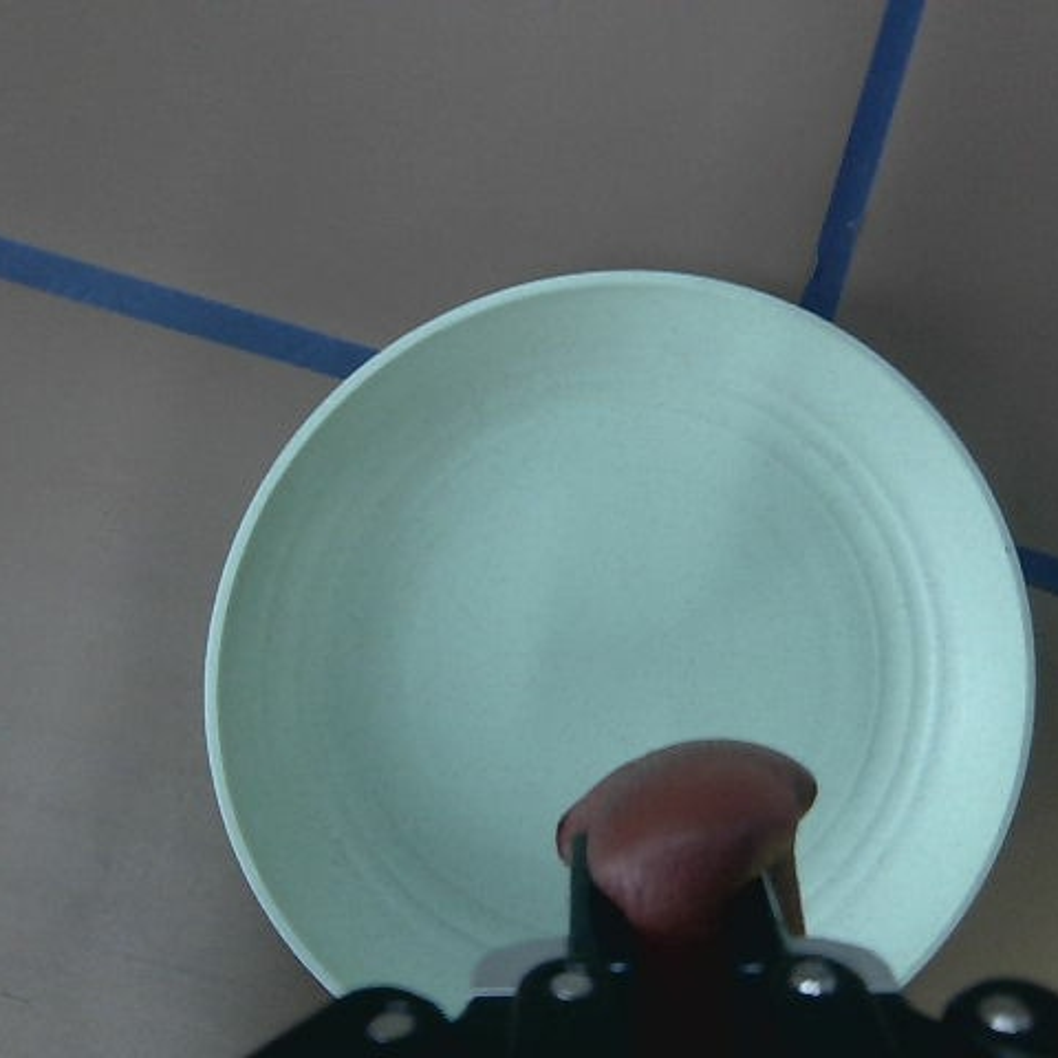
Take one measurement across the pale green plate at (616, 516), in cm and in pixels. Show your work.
Actual size ≈ 19.4 cm
Opposite edges: (207, 664), (1024, 604)
Size in pixels = √((1024 - 207)² + (664 - 604)²) = 819 px
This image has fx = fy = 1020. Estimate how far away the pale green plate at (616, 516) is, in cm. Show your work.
Depth = focal length × actual size / size in pixels = 1020 × 19.4 / 819 = 24.2 cm
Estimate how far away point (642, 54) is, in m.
0.263
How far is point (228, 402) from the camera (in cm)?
25.5
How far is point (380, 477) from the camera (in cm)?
24.8
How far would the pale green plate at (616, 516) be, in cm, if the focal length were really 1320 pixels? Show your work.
Depth = focal length × actual size / size in pixels = 1320 × 19.4 / 819 = 31.3 cm
